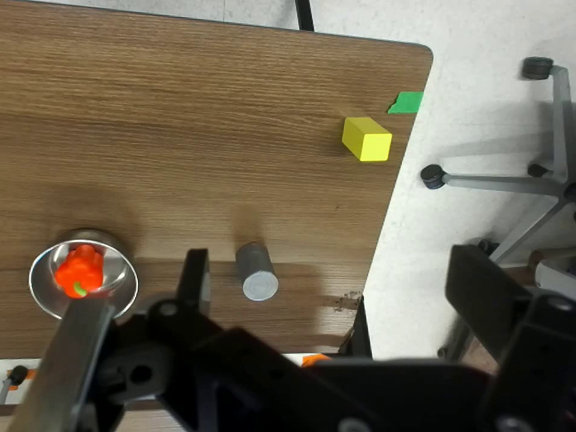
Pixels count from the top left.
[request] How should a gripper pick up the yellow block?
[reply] Grip it by two opposite sides
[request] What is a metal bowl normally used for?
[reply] Holding or mixing food
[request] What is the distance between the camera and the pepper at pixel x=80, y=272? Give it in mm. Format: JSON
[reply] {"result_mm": 469}
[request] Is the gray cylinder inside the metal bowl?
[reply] No, it's on the table
